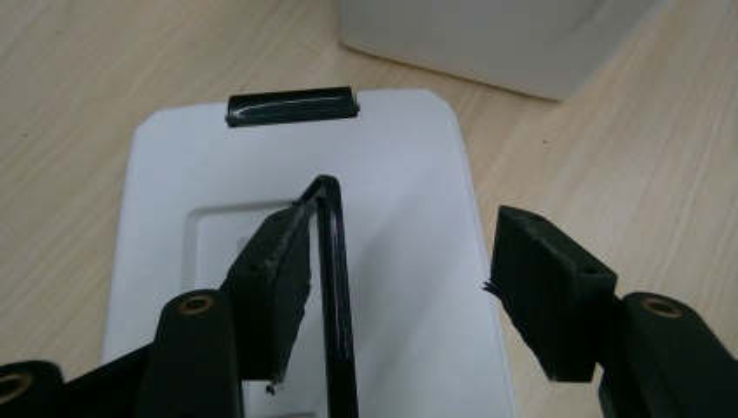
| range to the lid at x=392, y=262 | 0.18 m |
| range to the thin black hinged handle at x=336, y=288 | 0.13 m |
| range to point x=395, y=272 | 0.18 m |
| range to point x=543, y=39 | 0.19 m |
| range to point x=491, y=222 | 0.21 m |
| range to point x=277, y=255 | 0.08 m |
